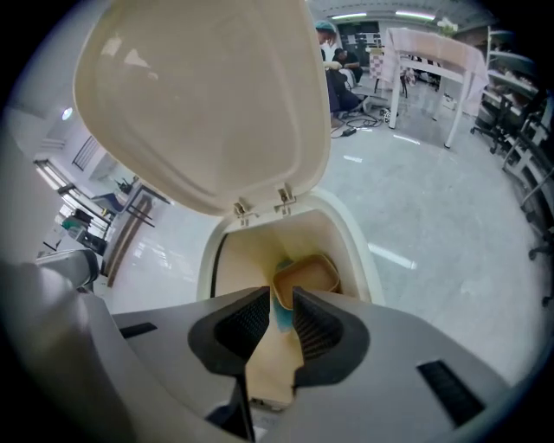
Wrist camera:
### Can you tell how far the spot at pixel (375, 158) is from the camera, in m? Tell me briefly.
The depth of the spot at pixel (375, 158) is 0.635 m.

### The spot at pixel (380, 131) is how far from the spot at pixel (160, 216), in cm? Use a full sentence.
Measured in 3D, the distance from the spot at pixel (160, 216) to the spot at pixel (380, 131) is 238.4 cm.

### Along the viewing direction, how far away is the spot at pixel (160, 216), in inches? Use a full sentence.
Along the camera's viewing axis, the spot at pixel (160, 216) is 49.9 in out.

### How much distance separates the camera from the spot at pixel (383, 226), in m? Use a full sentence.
The spot at pixel (383, 226) lies at roughly 0.462 m from the camera.

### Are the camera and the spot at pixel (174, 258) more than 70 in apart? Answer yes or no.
no

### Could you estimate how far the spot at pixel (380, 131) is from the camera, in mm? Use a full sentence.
The camera sees the spot at pixel (380, 131) at a depth of 740 mm.

